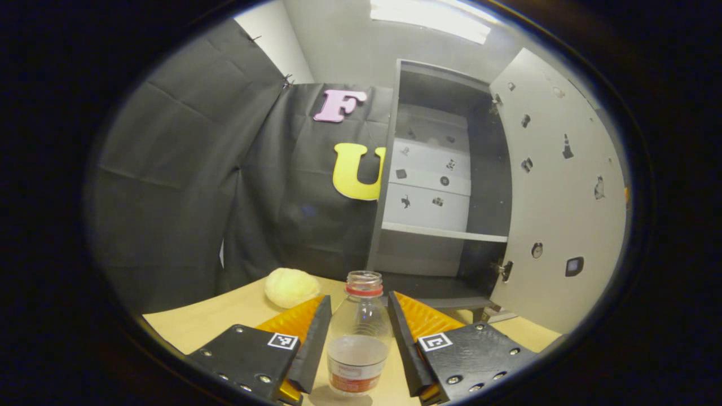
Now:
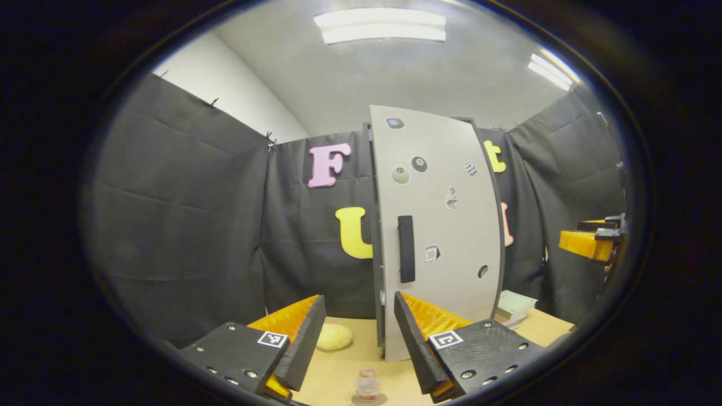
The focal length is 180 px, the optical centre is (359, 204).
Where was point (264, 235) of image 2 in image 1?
[249, 159]
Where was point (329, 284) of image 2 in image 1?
[303, 221]
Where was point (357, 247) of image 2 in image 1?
[350, 184]
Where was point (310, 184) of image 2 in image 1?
[316, 117]
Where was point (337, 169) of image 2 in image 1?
[348, 110]
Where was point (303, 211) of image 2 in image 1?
[300, 139]
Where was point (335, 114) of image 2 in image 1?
[355, 81]
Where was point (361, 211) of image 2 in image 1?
[363, 149]
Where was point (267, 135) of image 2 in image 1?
[287, 76]
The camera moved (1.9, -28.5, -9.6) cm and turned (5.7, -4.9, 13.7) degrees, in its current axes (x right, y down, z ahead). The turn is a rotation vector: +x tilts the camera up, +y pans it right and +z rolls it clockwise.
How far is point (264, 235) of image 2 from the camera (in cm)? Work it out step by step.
In image 1: (249, 159)
Lens distortion: too large to triangulate
Depth ≈ 104.2 cm
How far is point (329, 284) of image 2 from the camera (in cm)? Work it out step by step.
In image 1: (303, 221)
Lens distortion: too large to triangulate
Depth ≈ 92.8 cm
